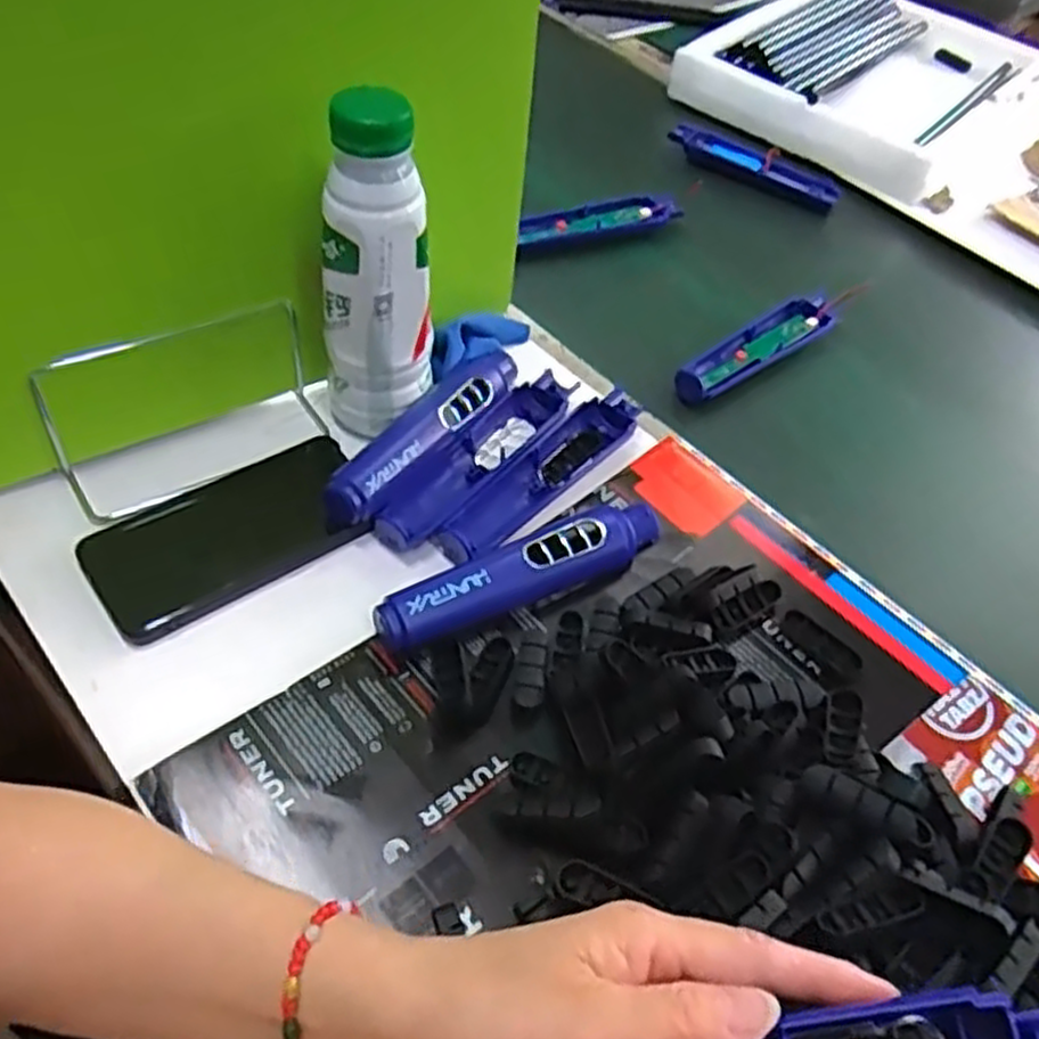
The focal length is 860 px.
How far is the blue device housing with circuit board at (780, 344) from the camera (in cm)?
64.7
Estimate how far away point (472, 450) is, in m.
0.53
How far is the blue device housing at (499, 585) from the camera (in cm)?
47.7
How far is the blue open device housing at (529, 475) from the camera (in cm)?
53.0
